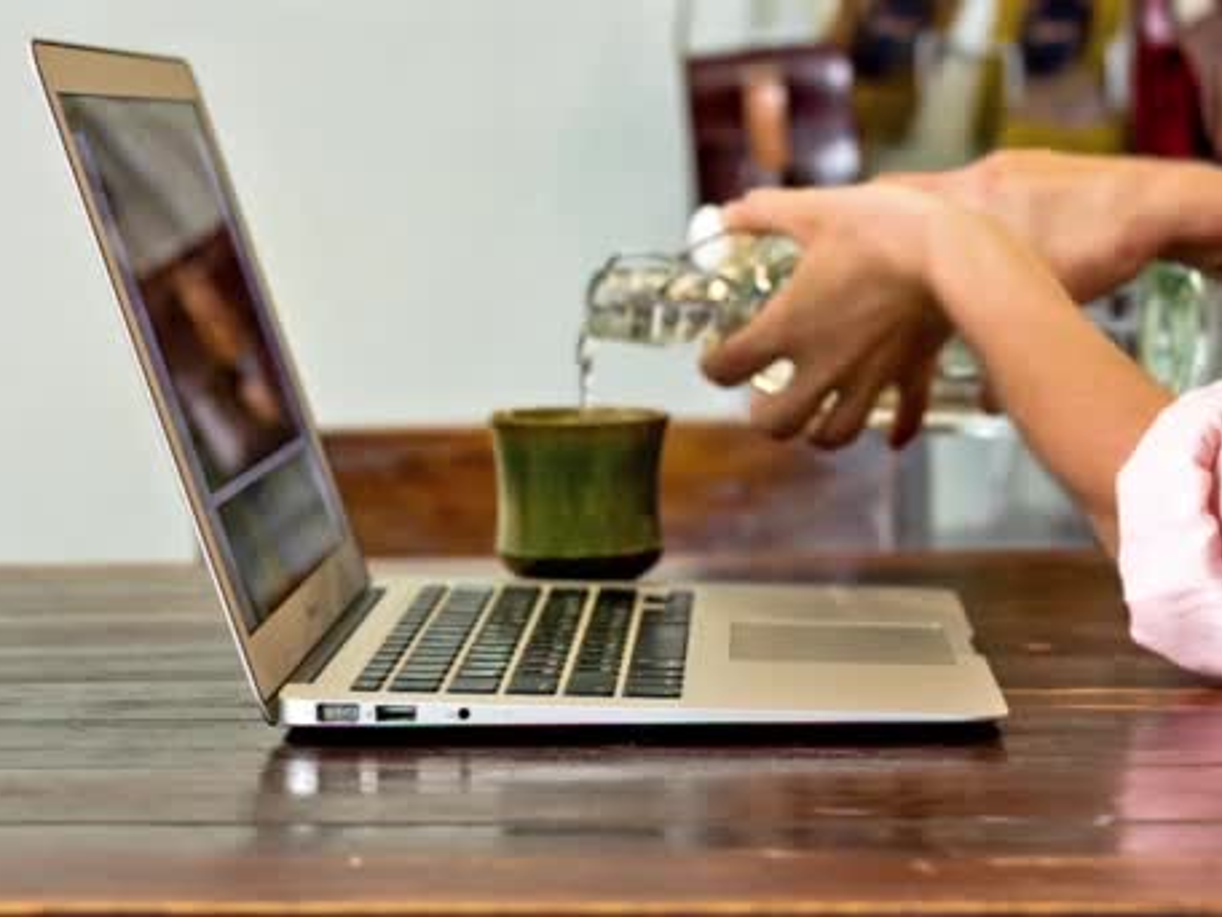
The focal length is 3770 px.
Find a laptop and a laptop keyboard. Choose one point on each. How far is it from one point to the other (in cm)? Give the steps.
Laptop: at (427, 620), depth ≈ 135.0 cm
Laptop keyboard: at (537, 642), depth ≈ 129.1 cm
Gap across the image ≈ 3.9 cm
Depth gap = 135.0 − 129.1 = 5.9 cm
Total distance = √(gap across the image² + depth gap²) = √(3.9² + 5.9²) = 7.1 cm
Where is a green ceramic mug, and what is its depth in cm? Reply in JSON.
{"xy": [580, 492], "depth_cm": 147.0}
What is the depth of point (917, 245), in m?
1.472
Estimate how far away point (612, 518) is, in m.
1.474
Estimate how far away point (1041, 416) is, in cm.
138.8
